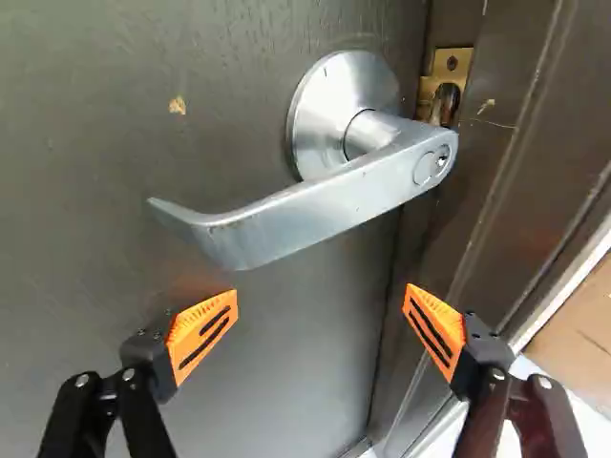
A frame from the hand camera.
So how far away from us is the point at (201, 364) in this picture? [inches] 7.2 in
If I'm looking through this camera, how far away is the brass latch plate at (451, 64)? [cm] 14.1 cm
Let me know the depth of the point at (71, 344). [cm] 12.8 cm
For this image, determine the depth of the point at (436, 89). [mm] 152 mm
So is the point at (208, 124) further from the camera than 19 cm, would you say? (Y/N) N
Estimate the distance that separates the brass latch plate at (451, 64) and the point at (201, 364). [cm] 27.7 cm
